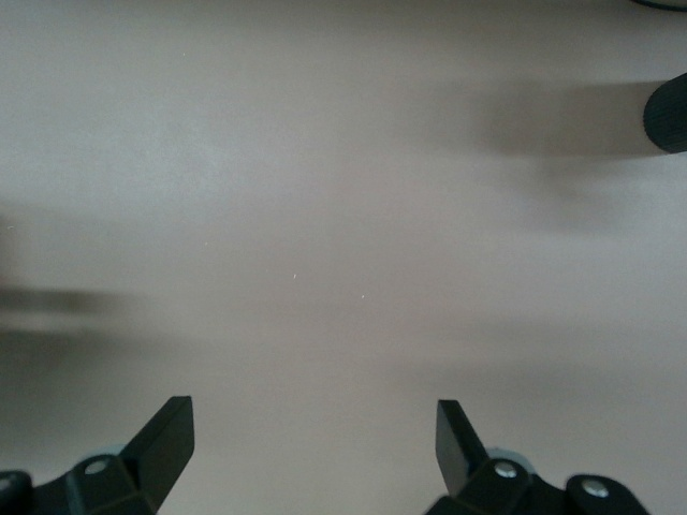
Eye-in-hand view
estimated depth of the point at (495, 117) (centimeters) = 54
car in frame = False.
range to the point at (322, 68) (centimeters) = 54
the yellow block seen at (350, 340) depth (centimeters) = Not in this picture.
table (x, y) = (322, 215)
